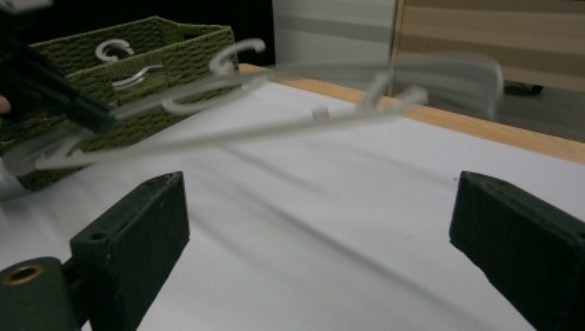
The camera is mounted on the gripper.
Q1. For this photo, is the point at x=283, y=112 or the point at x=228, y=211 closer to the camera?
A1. That would be the point at x=228, y=211.

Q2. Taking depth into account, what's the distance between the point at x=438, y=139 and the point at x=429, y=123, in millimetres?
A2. It comes to 65 mm.

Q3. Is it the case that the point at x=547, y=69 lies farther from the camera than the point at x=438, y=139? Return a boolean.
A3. True

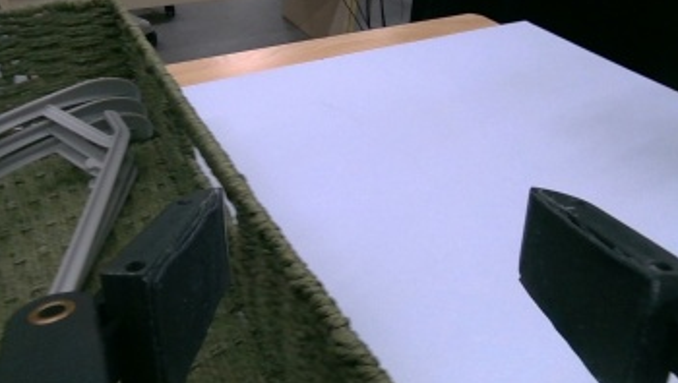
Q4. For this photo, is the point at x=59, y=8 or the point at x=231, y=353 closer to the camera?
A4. That would be the point at x=231, y=353.

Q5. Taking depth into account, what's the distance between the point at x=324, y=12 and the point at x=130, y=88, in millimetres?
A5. It comes to 1693 mm.

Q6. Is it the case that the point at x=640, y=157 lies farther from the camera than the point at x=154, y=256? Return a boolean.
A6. True

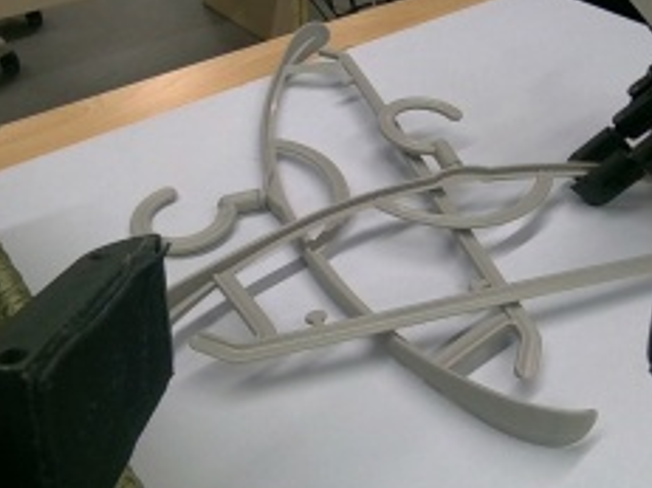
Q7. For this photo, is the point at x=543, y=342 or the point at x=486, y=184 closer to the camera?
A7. That would be the point at x=543, y=342.

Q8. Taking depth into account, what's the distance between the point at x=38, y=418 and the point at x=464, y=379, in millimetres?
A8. It comes to 234 mm.

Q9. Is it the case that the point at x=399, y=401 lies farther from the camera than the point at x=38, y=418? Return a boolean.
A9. True

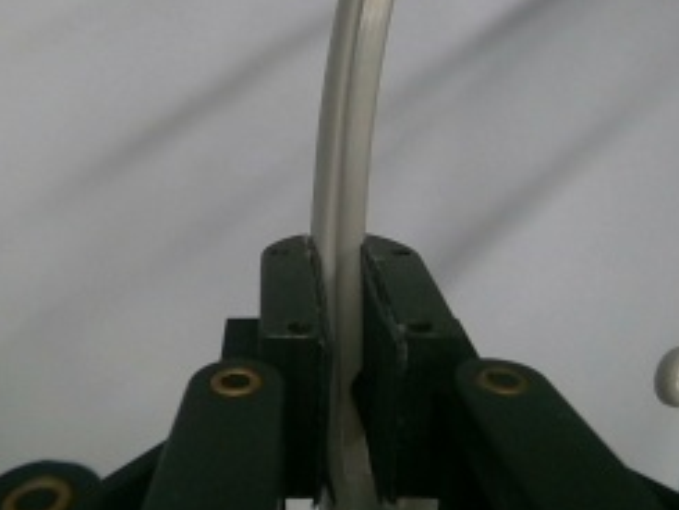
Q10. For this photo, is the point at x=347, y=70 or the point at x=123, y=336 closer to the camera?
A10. That would be the point at x=347, y=70.

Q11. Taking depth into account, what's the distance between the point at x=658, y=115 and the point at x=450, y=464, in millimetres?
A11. It comes to 226 mm.

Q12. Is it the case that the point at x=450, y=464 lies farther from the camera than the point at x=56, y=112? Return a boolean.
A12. False

